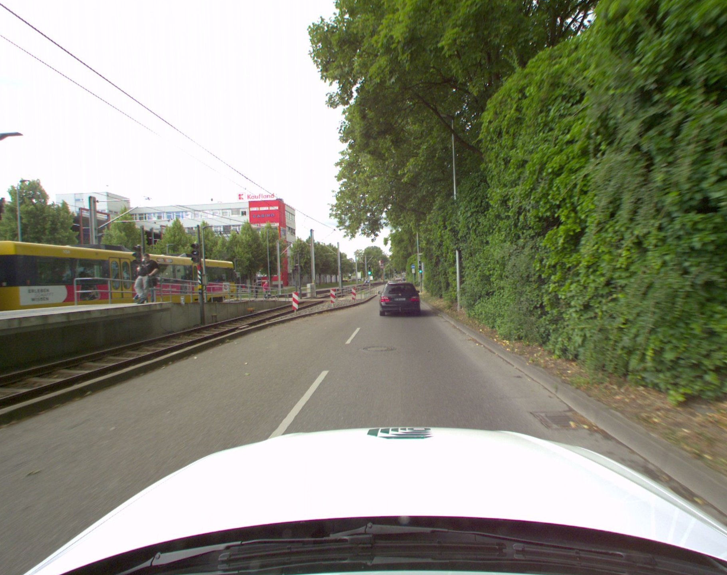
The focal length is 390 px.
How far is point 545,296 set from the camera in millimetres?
6070

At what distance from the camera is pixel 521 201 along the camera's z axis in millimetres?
5843

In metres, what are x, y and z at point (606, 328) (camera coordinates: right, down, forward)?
(2.62, 0.43, 3.96)

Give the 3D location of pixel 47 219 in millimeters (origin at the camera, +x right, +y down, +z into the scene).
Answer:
(-26993, -5803, 35645)

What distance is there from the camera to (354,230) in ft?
87.4

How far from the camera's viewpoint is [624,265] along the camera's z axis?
407cm

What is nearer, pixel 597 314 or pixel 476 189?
pixel 597 314

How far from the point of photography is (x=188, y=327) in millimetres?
16204

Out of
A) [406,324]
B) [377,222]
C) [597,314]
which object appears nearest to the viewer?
[597,314]

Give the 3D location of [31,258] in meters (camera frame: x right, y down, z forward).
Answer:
(-12.93, -1.14, 16.31)

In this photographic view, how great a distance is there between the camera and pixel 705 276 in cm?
316

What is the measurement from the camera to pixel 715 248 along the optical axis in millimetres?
3218

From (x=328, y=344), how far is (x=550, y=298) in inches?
213

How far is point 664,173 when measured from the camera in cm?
315

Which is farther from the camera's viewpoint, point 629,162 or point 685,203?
point 629,162

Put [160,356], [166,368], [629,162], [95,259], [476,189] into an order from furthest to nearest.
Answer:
[95,259] → [476,189] → [160,356] → [166,368] → [629,162]

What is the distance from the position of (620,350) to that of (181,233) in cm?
6150

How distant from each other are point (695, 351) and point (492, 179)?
16.7 ft

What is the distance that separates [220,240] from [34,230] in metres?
29.1

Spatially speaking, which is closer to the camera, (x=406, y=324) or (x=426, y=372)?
(x=426, y=372)

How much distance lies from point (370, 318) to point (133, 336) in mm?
7999

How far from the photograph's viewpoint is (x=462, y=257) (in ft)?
51.9

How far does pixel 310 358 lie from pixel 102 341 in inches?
284
